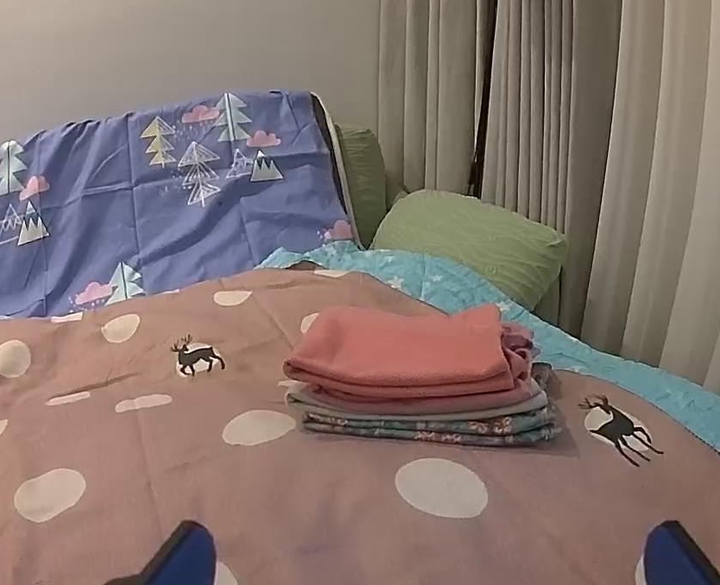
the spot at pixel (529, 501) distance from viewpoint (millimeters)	362
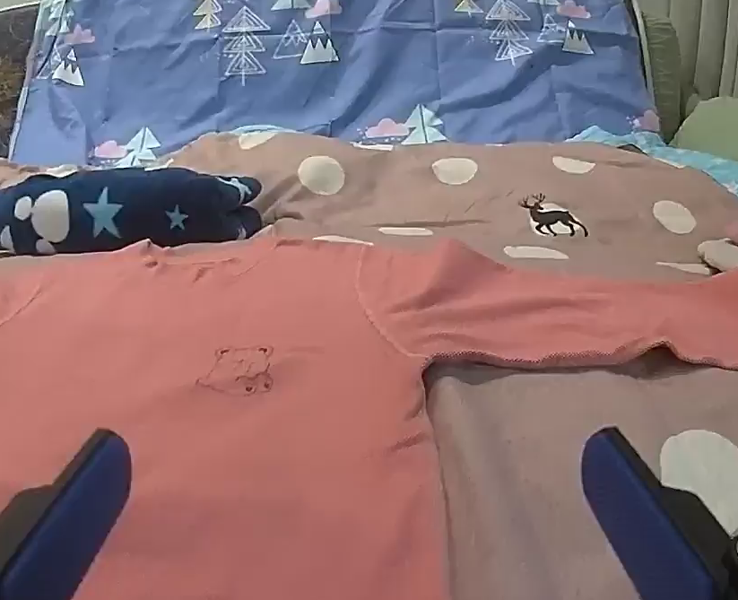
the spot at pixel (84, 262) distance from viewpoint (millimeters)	498
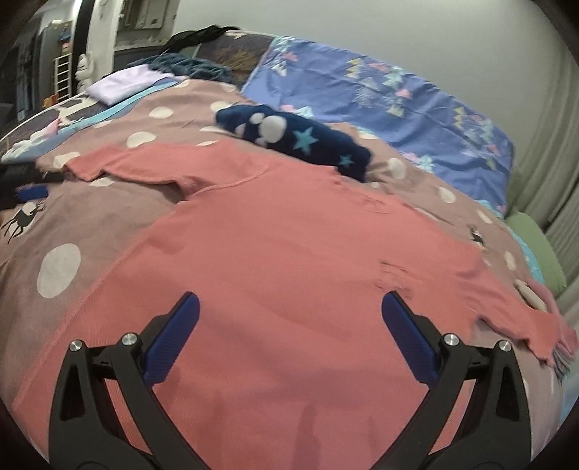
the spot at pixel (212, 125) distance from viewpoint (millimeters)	515
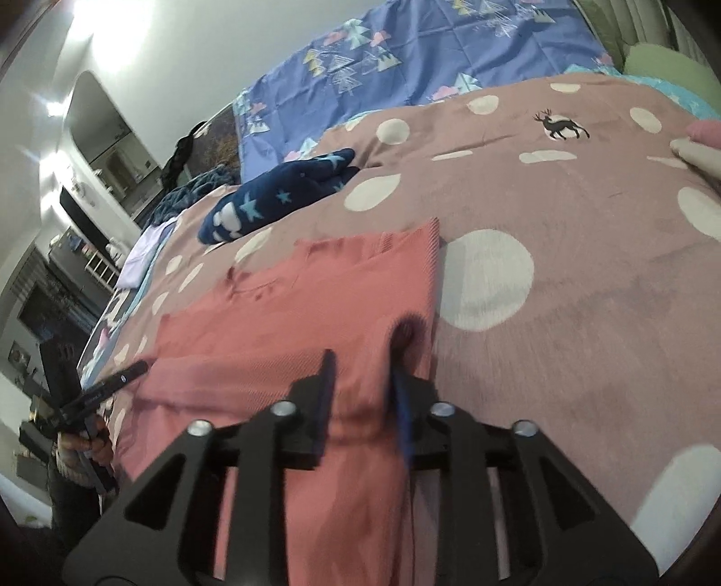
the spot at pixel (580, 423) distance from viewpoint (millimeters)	79
